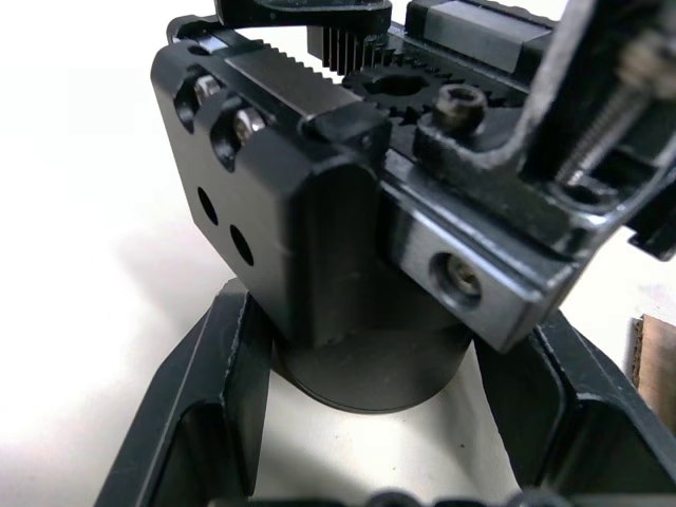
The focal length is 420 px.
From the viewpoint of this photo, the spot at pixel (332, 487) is 81mm away.
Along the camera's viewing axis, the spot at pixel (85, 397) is 90mm out.
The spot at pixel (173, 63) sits 62mm from the camera.
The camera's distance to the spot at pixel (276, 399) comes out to 92mm.
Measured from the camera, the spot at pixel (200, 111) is 61mm away.
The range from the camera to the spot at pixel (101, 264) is 113mm.
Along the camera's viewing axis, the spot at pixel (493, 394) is 76mm out.
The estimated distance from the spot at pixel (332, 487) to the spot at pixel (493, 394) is 37mm.
